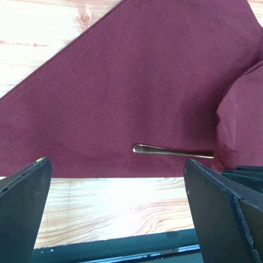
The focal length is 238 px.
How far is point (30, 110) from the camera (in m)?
0.28
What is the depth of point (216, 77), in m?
0.35
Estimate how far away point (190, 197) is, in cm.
13.5
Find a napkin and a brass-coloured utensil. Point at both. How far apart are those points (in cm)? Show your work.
Napkin: pixel (139, 82), depth ≈ 32.0 cm
Brass-coloured utensil: pixel (172, 151), depth ≈ 33.9 cm
Difference in the image plane ≈ 10.6 cm
Depth difference = 33.9 - 32.0 = 1.9 cm
Total distance = sqrt(difference in the image plane^2 + depth difference^2) = sqrt(10.6^2 + 1.9^2) = 10.8 cm
